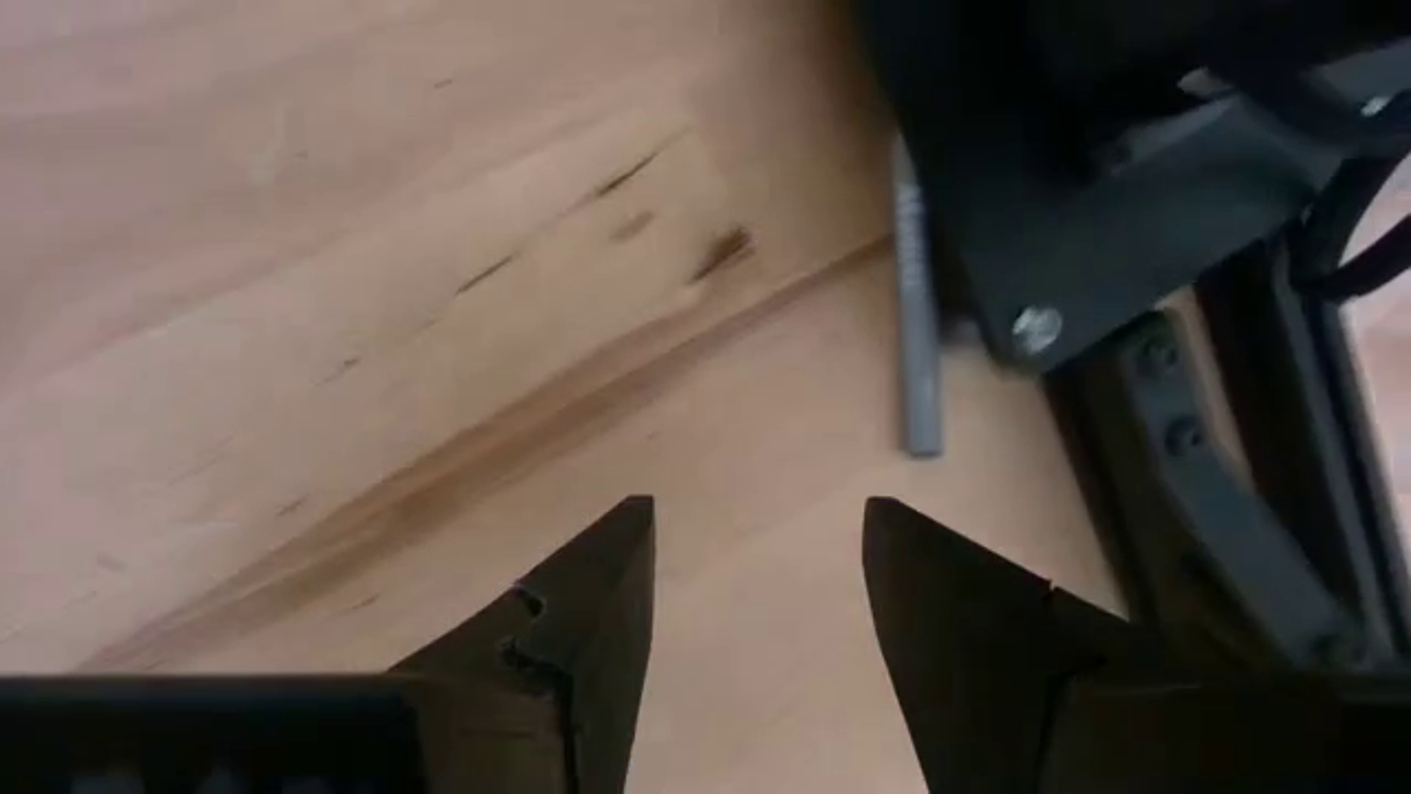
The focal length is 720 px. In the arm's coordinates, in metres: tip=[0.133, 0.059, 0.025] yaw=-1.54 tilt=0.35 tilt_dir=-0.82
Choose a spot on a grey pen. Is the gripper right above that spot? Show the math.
Grey pen: at (918, 316)
Going straight down, the gripper lands at: (697, 465)
Offset right in the image ≈ 0.048 m
Offset up in the image ≈ 0.031 m
Image right, in the arm's axes = (cos(yaw), sin(yaw)) = (cos(-1.54), sin(-1.54)) = (0.031, -1.000)
Image up, in the arm's axes = (-sin(yaw), cos(yaw)) = (1.000, 0.031)
Move = offset right · image right + offset up · image up = 0.048 · (0.031, -1.000) + 0.031 · (1.000, 0.031) = (0.032, -0.047) m
Target = tip + move = (0.133, 0.059) + (0.032, -0.047) = (0.165, 0.012) m
Length of the move = √(0.032² + (-0.047)²) = 0.057 m
Lined up (within 0.02 m)? 0.057 ≥ 0.02, so no
